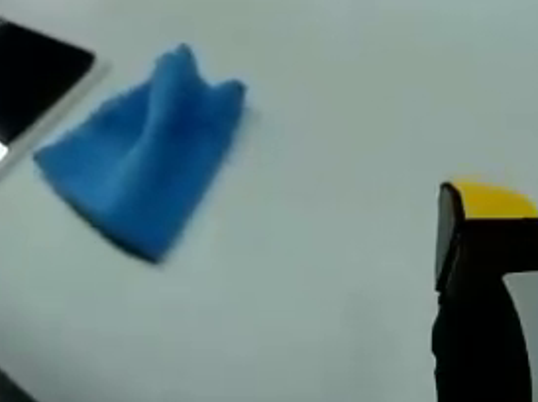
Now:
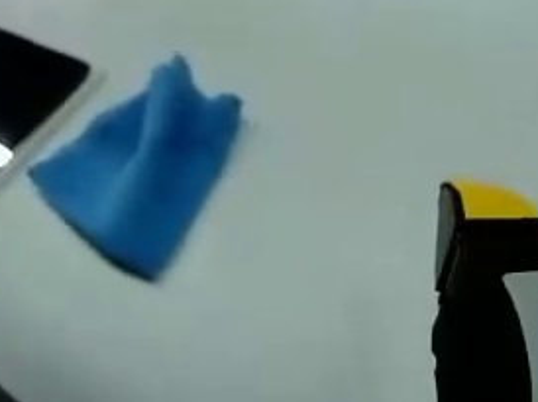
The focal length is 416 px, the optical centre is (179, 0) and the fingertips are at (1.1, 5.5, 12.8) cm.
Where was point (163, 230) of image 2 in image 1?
[168, 213]
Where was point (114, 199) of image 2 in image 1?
[119, 182]
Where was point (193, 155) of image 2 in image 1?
[197, 139]
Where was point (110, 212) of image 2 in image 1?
[114, 195]
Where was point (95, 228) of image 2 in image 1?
[98, 209]
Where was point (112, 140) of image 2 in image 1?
[117, 126]
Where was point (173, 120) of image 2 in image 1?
[177, 107]
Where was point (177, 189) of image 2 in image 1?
[182, 172]
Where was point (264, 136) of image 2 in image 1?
[267, 126]
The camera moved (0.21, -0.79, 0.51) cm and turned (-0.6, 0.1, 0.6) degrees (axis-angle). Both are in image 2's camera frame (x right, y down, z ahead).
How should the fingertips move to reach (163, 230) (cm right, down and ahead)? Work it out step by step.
Same point in image 1: (168, 213)
Lens distortion: too large to triangulate
Depth ≈ 17.1 cm
Right of the camera ≈ -0.7 cm
Down from the camera ≈ 10.7 cm
From the fingertips = (right, down, depth) − fingertips = (-0.7, 10.7, 17.1) − (1.1, 5.5, 12.8) = (-1.8, 5.2, 4.3) cm
Between the fingers? no
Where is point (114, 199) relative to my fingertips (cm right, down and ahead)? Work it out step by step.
Same point in image 1: (119, 182)
Lens distortion: too large to triangulate
Depth ≈ 18.2 cm
Right of the camera ≈ -3.1 cm
Down from the camera ≈ 9.6 cm
From the fingertips = (right, down, depth) − fingertips = (-3.1, 9.6, 18.2) − (1.1, 5.5, 12.8) = (-4.2, 4.1, 5.4) cm
Between the fingers? no
